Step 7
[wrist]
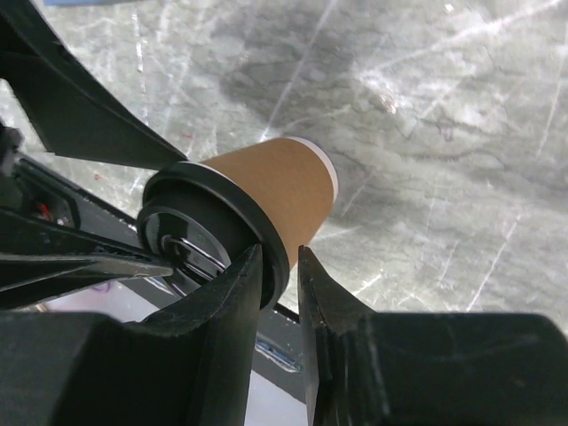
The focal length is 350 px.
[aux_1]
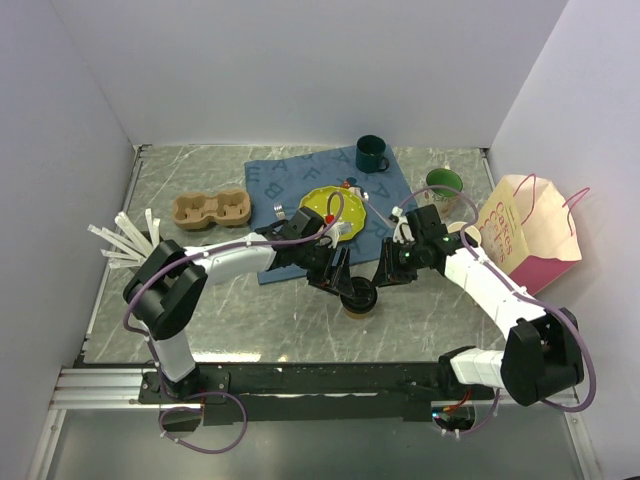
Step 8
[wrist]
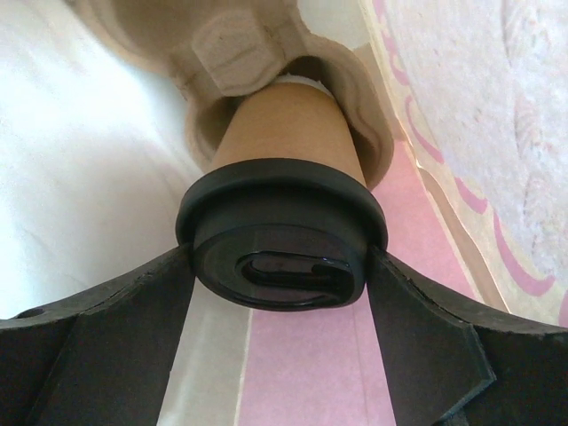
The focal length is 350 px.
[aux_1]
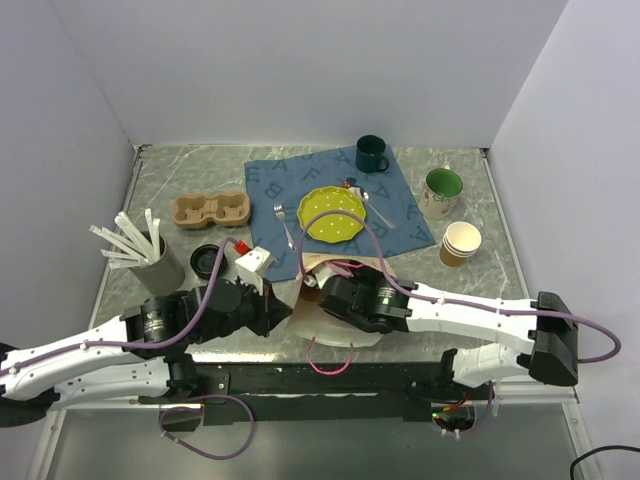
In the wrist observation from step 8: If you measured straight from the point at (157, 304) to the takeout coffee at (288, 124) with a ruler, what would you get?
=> 8.6 cm
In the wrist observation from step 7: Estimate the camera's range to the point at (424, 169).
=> 19.8 cm
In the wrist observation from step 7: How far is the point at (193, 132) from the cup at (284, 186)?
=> 13.6 cm
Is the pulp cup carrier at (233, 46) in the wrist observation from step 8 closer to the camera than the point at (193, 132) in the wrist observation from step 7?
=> yes
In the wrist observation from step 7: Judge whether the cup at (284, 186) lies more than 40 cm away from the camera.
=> no
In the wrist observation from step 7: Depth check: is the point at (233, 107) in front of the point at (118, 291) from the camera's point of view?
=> yes
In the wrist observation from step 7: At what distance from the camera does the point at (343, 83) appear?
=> 19.9 cm
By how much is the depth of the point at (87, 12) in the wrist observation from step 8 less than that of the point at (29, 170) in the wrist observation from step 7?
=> 28.9 cm
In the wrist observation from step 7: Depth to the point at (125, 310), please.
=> 51.5 cm
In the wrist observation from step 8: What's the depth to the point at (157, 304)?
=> 11.0 cm
